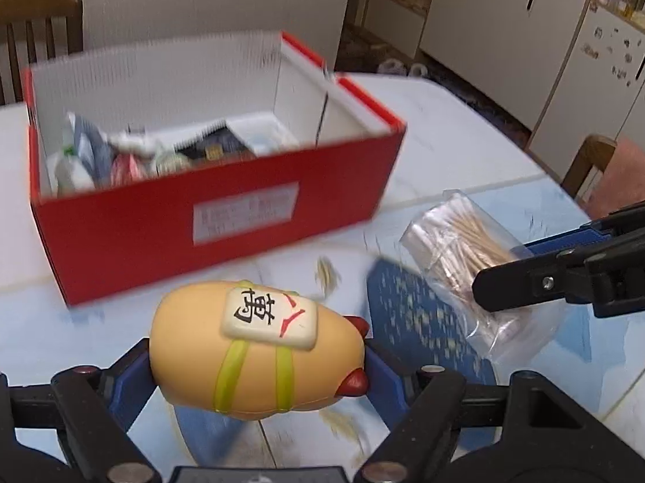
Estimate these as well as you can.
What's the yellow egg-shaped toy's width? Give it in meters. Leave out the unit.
0.043

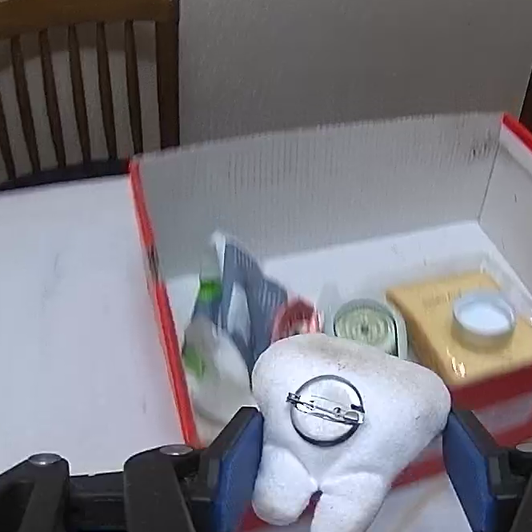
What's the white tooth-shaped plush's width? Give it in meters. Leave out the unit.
0.040

